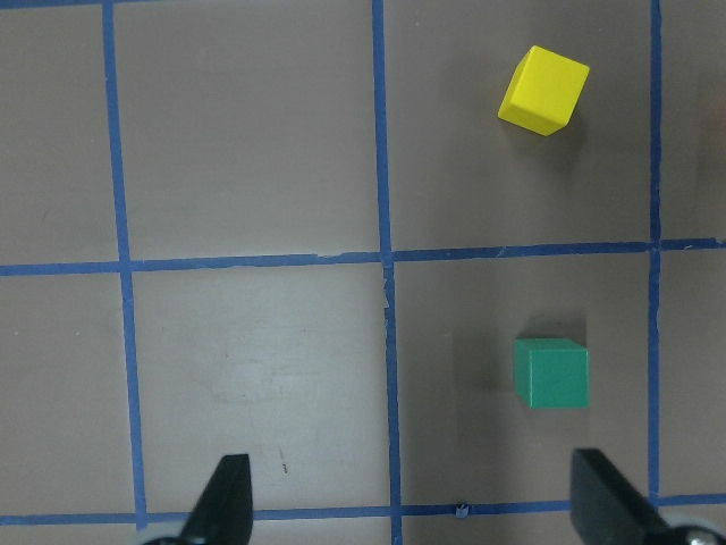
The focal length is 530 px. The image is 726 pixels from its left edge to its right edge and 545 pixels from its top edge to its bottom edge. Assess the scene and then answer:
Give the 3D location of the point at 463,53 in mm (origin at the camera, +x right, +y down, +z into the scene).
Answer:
(86, -194, 464)

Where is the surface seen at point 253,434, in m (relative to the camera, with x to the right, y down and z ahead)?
(-0.105, 0.149, 0.491)

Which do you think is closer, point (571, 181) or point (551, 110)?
point (551, 110)

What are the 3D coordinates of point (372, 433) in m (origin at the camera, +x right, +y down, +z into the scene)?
(0.006, 0.147, 0.489)

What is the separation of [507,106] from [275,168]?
206 mm

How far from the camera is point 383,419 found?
0.488 m

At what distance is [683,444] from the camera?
1.596 feet

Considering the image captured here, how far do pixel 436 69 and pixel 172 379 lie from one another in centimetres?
36.9

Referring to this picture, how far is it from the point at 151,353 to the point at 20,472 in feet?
0.568

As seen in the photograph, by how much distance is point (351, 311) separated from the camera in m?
0.481

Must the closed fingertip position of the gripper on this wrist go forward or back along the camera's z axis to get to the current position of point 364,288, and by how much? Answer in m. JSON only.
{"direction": "forward", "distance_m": 0.319}

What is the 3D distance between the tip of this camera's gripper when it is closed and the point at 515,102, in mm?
338

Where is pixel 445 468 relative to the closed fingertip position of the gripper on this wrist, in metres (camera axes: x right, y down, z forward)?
(0.061, 0.123, 0.330)

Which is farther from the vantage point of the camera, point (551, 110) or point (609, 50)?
point (609, 50)

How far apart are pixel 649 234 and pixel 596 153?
0.087 m

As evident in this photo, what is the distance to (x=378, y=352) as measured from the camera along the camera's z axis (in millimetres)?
484

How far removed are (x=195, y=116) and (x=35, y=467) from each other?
362mm

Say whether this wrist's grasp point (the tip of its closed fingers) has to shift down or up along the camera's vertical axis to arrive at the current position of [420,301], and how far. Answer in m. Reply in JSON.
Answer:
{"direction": "up", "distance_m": 0.033}

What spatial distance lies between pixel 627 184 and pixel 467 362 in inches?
8.44

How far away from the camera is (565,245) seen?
47.5 cm

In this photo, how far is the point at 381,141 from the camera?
0.470m

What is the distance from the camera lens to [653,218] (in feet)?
1.549

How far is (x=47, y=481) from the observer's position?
497 millimetres

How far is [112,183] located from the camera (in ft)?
1.561
